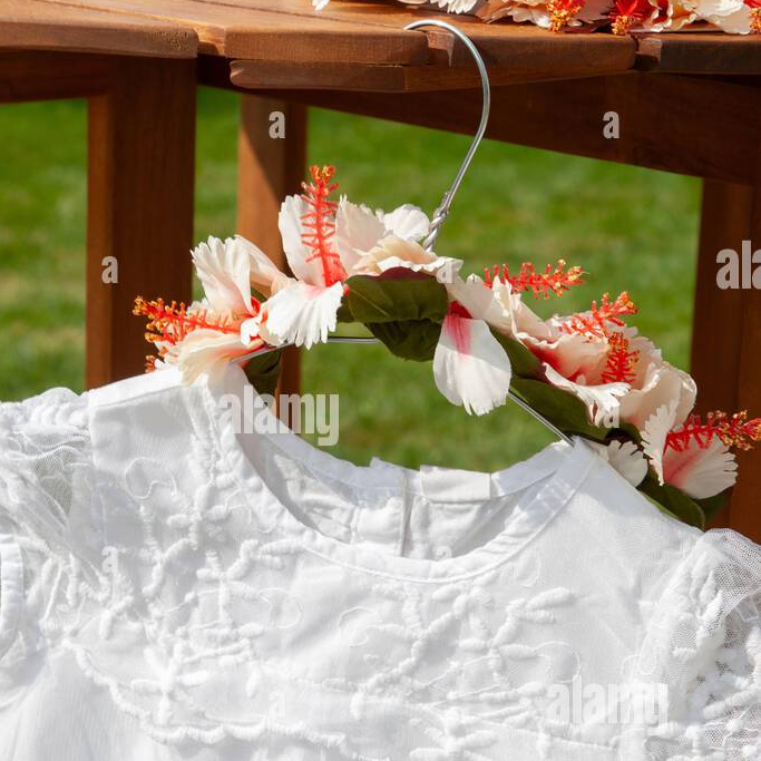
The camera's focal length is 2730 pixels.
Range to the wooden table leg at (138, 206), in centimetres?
About 117.8 cm from the camera.
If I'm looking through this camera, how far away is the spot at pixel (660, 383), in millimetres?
It's 854 mm away.
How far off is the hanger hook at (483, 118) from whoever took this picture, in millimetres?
Estimated at 838 mm.
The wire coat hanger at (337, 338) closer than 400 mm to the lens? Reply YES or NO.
NO.
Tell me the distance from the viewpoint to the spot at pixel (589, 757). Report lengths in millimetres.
Maybe 858 mm.
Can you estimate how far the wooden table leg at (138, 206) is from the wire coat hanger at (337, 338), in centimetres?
Looks like 36.2 cm.
